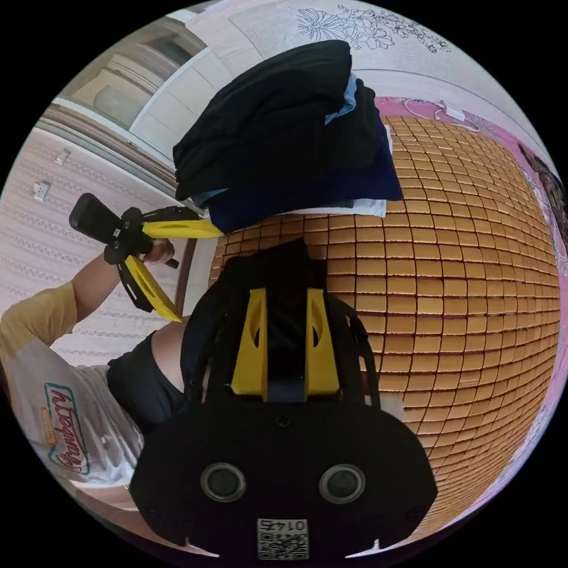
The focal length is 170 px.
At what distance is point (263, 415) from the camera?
0.045m

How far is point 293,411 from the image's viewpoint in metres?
0.046

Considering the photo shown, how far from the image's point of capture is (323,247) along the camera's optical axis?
0.279 meters

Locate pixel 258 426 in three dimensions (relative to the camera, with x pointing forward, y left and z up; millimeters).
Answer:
(41, 8, -44)

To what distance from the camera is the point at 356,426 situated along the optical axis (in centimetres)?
4.0

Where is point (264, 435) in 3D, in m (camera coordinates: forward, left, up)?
(0.039, 0.006, -0.045)

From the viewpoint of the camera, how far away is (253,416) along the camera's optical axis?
0.044 meters

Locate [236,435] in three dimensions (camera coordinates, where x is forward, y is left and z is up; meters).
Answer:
(0.038, 0.015, -0.046)

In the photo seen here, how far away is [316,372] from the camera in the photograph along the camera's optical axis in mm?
65

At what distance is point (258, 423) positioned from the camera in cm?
4.2

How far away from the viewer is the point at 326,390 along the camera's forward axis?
0.191 ft

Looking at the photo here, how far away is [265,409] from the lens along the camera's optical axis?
46 millimetres
